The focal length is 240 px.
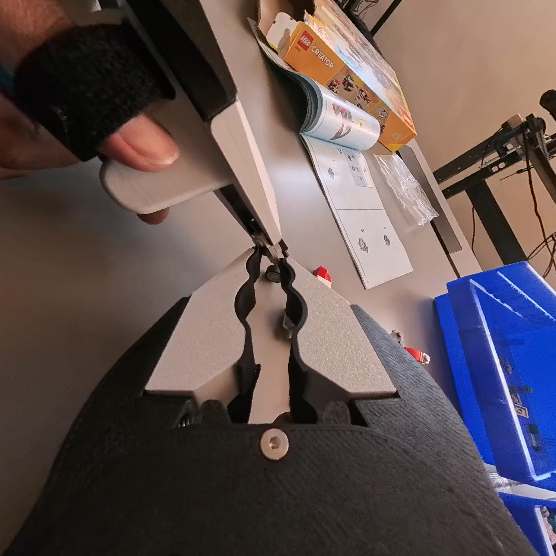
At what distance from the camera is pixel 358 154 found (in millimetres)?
352

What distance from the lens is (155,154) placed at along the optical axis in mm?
82

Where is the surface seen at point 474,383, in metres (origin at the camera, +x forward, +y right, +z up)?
(0.264, 0.212, -0.114)

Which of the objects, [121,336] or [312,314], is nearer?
[312,314]

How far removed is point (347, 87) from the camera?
1.174 feet

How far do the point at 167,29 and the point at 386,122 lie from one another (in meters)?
0.44

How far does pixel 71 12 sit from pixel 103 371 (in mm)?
133

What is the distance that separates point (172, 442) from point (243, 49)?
0.38 m

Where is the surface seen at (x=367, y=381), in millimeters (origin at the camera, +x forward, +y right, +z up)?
(68, 25, -29)

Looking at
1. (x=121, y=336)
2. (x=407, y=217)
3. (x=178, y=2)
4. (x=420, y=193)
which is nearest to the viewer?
(x=178, y=2)

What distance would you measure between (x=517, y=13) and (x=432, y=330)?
289.0cm

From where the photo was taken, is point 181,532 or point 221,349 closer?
point 181,532

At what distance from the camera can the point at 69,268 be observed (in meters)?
0.12

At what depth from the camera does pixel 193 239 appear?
16.1 centimetres

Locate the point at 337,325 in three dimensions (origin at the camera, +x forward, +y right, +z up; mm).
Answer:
(86, 21, -17)

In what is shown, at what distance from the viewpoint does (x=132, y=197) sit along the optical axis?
0.09 metres

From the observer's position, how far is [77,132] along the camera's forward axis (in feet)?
0.23

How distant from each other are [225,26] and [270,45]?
67 mm

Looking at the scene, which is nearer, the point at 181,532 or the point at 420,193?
the point at 181,532

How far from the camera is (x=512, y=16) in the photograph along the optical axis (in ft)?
5.86

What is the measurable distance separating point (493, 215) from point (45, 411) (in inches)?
93.91

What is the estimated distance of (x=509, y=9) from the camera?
1791 mm

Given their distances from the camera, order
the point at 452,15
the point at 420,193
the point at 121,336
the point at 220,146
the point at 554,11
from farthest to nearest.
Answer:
the point at 452,15
the point at 554,11
the point at 420,193
the point at 121,336
the point at 220,146
